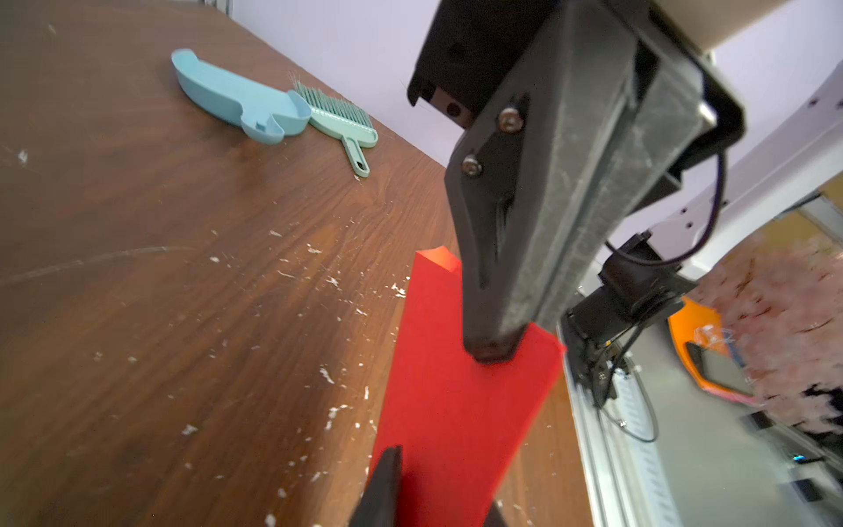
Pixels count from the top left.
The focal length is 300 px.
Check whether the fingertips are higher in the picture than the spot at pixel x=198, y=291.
no

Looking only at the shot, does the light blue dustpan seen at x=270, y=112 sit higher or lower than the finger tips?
higher

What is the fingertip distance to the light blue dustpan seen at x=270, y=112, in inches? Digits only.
14.8

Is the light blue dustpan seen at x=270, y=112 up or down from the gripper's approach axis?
up

